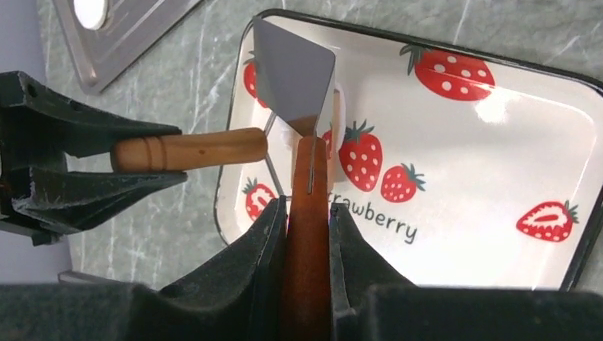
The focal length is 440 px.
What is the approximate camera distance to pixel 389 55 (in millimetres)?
369

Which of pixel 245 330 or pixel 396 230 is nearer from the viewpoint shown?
pixel 245 330

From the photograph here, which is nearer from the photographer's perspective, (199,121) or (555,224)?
(555,224)

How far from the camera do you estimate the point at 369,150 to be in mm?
395

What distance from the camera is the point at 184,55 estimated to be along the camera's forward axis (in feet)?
1.73

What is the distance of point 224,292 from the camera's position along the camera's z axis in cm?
7.4

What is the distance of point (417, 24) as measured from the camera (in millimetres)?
354

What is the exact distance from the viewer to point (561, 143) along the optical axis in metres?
0.30

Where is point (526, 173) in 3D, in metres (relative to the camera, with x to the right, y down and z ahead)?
(0.170, 0.002, 0.317)

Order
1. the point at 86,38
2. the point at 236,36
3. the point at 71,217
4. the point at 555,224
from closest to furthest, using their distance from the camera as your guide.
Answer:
the point at 71,217 < the point at 555,224 < the point at 236,36 < the point at 86,38

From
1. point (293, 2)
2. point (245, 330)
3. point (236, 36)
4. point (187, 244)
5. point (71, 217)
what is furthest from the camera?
point (187, 244)

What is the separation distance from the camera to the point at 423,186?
369mm

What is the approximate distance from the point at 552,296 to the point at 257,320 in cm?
5.2

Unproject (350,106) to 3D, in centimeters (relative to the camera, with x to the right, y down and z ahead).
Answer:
(4.6, -6.0, 40.0)

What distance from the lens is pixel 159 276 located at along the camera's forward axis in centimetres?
62.1

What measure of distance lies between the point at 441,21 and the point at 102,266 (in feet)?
2.05

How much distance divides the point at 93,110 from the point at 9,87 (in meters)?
0.05

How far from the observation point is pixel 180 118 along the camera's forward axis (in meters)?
0.55

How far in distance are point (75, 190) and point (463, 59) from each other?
282mm

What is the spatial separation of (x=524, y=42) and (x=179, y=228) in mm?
456

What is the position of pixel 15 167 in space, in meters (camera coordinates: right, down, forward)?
(-0.146, -0.002, 0.230)

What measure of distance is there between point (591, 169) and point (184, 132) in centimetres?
43.5

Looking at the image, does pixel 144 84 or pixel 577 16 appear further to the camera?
pixel 144 84
